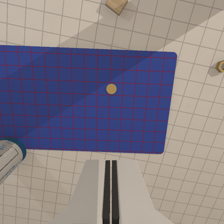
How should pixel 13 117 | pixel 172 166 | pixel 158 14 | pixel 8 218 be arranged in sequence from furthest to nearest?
pixel 8 218, pixel 172 166, pixel 13 117, pixel 158 14

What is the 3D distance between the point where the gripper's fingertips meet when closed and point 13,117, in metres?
0.324

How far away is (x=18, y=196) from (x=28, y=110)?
0.220m

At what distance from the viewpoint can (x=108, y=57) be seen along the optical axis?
30.4 cm

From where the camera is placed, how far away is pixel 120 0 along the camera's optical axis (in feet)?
0.884

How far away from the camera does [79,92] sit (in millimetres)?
322

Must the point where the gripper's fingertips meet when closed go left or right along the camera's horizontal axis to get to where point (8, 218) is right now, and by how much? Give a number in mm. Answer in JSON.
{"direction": "left", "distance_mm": 255}

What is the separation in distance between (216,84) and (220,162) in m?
0.175

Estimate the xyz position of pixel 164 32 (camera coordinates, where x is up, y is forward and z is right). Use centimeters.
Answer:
(14.0, 29.4, 9.1)

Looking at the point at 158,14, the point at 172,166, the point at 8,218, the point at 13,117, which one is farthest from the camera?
the point at 8,218

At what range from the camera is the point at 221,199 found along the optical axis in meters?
0.394

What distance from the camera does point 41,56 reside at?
0.997ft

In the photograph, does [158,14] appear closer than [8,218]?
Yes

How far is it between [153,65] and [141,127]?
121 millimetres

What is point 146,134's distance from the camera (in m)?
0.346

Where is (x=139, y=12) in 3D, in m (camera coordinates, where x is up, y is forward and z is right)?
(0.169, 0.285, 0.047)

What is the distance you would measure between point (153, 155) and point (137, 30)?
0.251m

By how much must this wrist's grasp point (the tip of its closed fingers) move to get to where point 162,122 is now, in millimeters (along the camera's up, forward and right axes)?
(9, 257, 103)

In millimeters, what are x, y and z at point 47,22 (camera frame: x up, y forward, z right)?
(155, 290, -112)

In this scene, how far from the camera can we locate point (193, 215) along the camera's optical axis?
0.409m

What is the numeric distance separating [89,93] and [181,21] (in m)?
0.206

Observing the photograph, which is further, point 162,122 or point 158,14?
point 162,122

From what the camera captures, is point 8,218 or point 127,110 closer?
point 127,110

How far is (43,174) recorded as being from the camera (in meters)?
0.378

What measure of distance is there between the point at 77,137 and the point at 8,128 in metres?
0.142

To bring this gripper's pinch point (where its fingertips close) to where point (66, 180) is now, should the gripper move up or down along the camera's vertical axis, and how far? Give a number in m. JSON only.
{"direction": "down", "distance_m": 0.125}

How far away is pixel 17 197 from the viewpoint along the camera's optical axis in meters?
0.396
